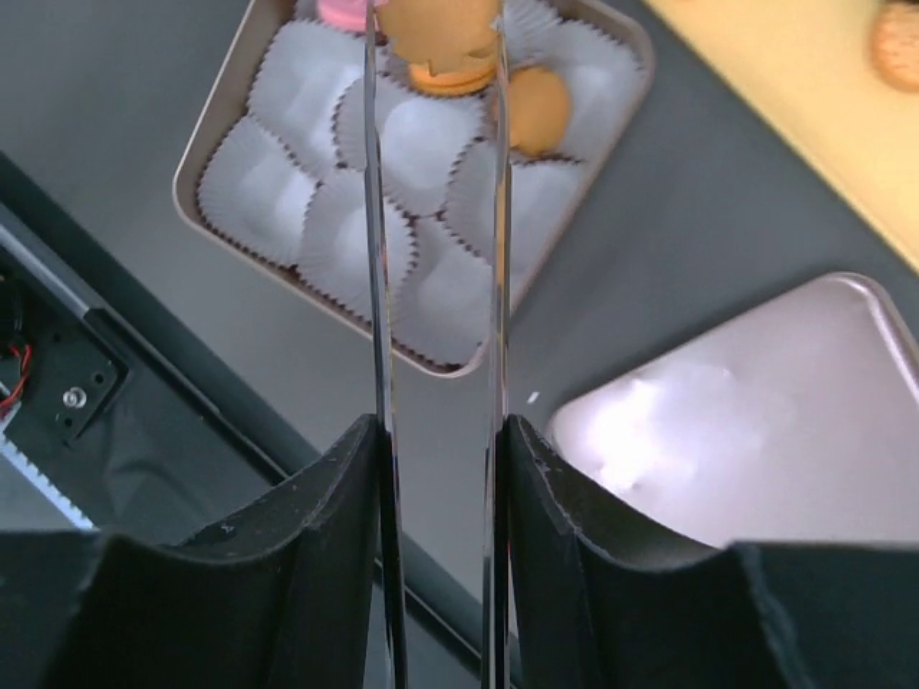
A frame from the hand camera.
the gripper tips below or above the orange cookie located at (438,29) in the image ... below
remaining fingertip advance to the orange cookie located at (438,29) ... 13.1 centimetres
